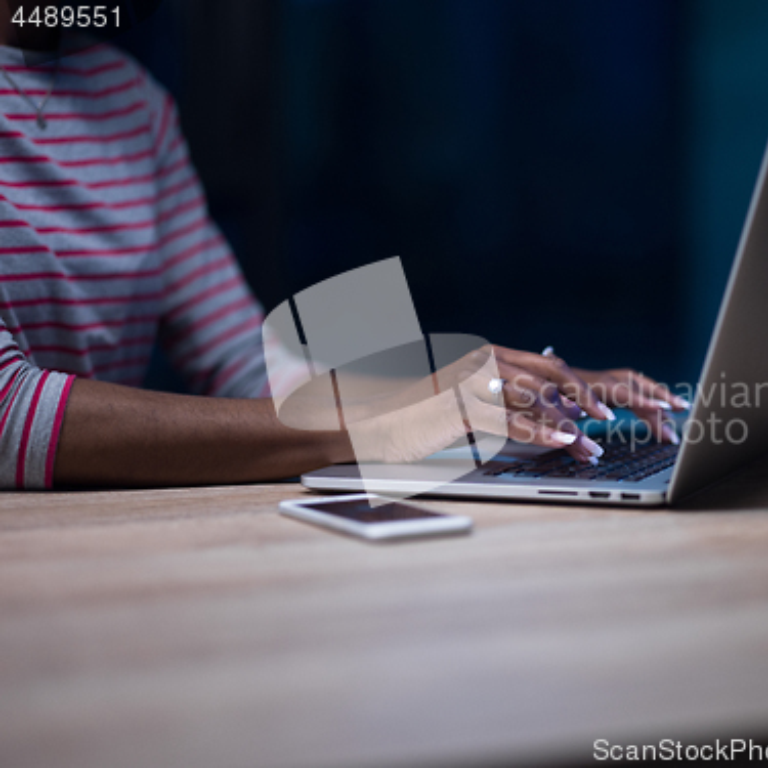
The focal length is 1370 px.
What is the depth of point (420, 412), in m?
0.97
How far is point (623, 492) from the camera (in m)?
0.84
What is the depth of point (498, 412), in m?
0.95
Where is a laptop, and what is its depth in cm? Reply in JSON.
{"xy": [736, 355], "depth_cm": 85.3}
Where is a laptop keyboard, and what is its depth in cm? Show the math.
Location: (607, 467)
Edges: (484, 474), (674, 457)
Span in pixels = √((674 − 484)² + (474 − 457)²) = 191 px
Real span ≈ 13.5 cm
Distance from the camera = focal length × real span ÷ span in pixels = 1370 × 13.5 ÷ 191 = 96.8 cm
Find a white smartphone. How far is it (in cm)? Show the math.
Location: (373, 517)
Edges: (279, 506), (472, 527)
Span in pixels = √((472 − 279)² + (527 − 506)²) = 194 px
Real span ≈ 11.3 cm
Distance from the camera = focal length × real span ÷ span in pixels = 1370 × 11.3 ÷ 194 = 79.8 cm
